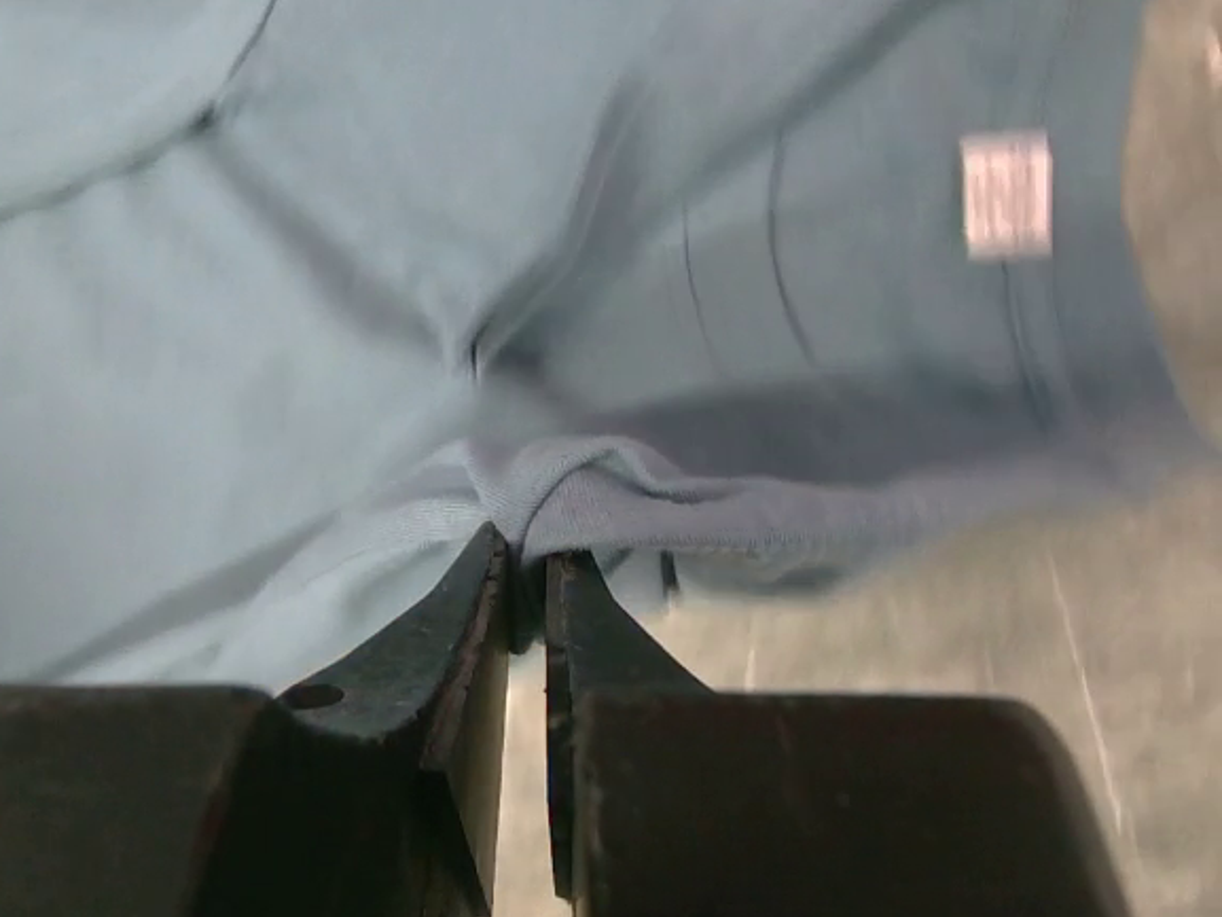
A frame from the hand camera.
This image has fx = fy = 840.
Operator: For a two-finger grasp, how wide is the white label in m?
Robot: 0.022 m
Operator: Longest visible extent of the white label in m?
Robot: 0.031 m
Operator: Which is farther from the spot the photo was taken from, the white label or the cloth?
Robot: the cloth
